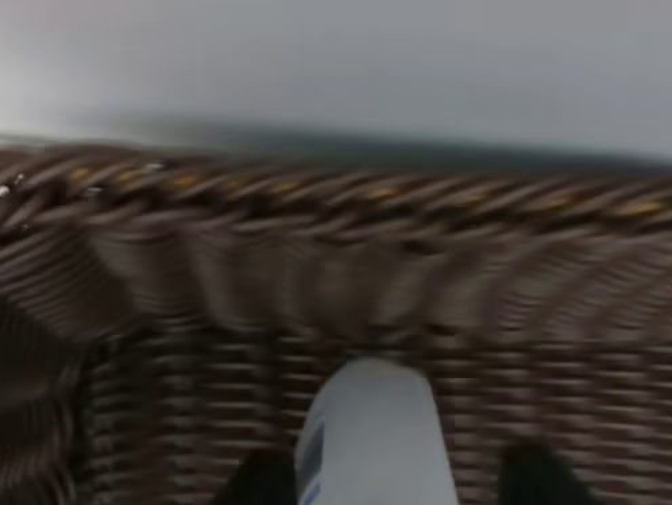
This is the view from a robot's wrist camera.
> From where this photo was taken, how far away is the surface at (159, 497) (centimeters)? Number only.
25.2
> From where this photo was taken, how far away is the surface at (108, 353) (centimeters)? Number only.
25.2
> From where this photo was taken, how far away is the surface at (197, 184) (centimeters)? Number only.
20.0
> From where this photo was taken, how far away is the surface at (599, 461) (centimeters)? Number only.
27.0
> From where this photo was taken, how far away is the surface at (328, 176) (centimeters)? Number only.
20.7
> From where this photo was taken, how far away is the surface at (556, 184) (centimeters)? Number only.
21.7
